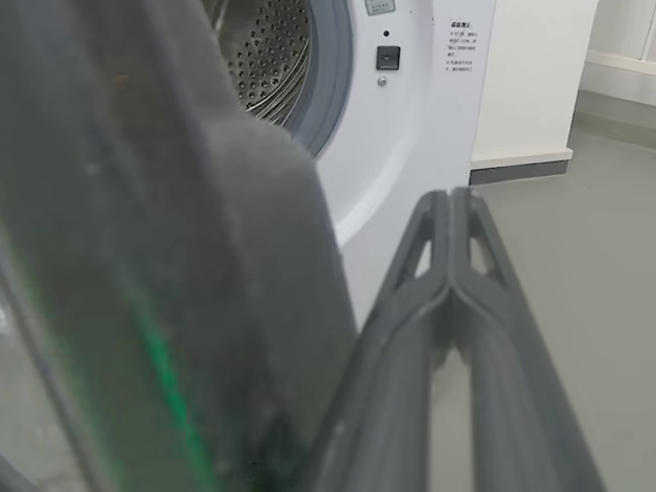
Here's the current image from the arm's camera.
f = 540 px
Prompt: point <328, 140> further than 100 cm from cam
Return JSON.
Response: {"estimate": false}

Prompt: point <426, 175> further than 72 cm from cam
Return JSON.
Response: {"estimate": false}

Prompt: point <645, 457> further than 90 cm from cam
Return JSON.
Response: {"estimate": false}

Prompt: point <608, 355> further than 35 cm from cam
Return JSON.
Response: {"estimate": true}

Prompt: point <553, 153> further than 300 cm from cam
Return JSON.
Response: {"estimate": false}

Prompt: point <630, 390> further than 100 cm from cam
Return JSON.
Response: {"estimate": false}

